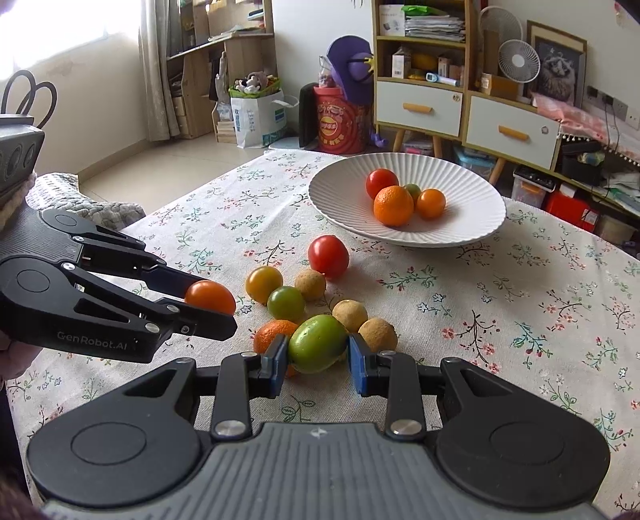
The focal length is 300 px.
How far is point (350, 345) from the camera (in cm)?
13.1
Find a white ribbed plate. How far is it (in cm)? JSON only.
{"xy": [476, 212], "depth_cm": 27.0}
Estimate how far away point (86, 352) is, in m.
0.090
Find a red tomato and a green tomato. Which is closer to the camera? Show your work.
Red tomato: at (327, 253), depth: about 23.4 cm
Green tomato: at (285, 304), depth: about 20.9 cm
Comparison: 20.9 < 23.4
Closer to the camera: green tomato
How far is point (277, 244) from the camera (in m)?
0.295
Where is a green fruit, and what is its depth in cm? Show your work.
Pixel: (319, 342)
Edge pixels: (294, 367), (339, 322)
Apparent size = sqrt((339 - 294)^2 + (367 - 322)^2) = 64 px
True size: about 3.1 cm
Depth = focal length * true size / apparent size = 300 * 3.1 / 64 = 14.5 cm
